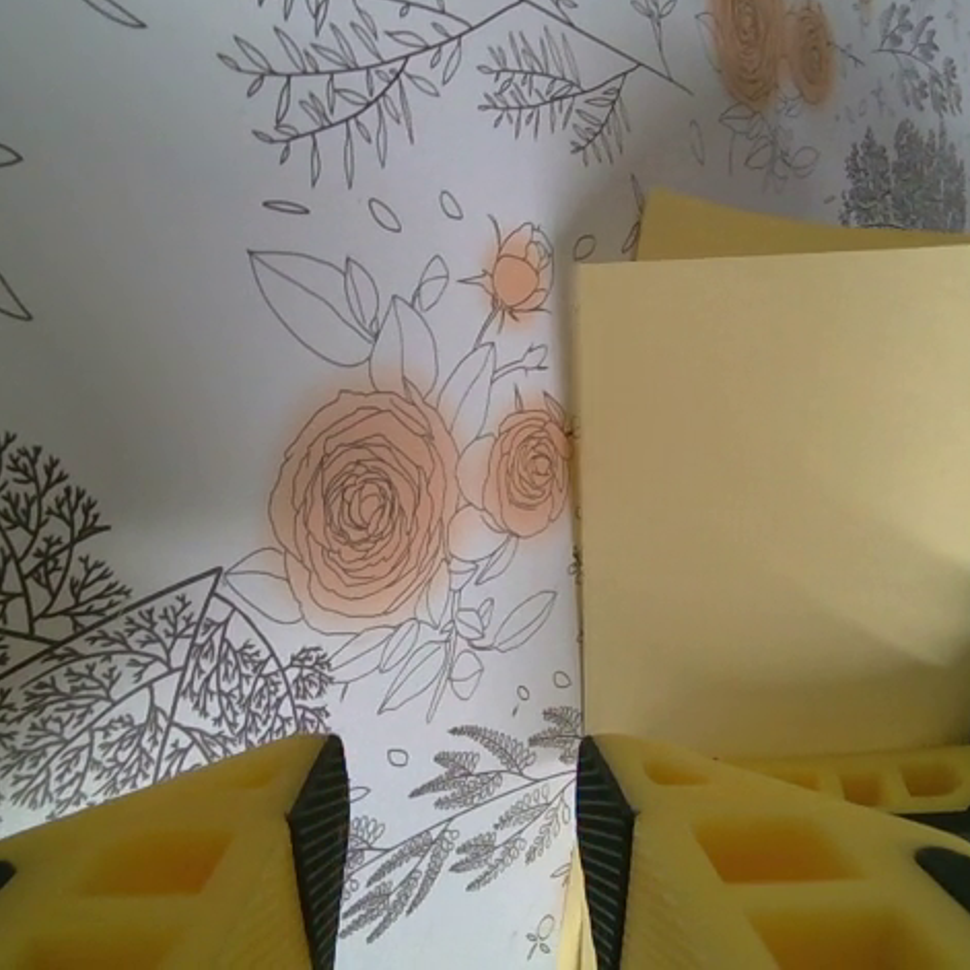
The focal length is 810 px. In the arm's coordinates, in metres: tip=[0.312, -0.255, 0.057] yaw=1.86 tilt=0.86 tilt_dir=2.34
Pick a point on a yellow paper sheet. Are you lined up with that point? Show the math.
Yellow paper sheet: at (800, 419)
Spot straight below the gripper: (264, 687)
Offset right in the image ≈ 0.092 m
Offset up in the image ≈ 0.038 m
Image right, in the arm's axes = (cos(yaw), sin(yaw)) = (cos(1.86), sin(1.86)) = (-0.285, 0.958)
Image up, in the arm's axes = (-sin(yaw), cos(yaw)) = (-0.958, -0.285)
Move = offset right × image right + offset up × image up = 0.092 × (-0.285, 0.958) + 0.038 × (-0.958, -0.285) = (-0.063, 0.077) m
Goal = tip + move = (0.312, -0.255) + (-0.063, 0.077) = (0.249, -0.178) m
Distance to move = √((-0.063)² + 0.077²) = 0.099 m
Lined up (within 0.02 m)? 0.099 ≥ 0.02, so no
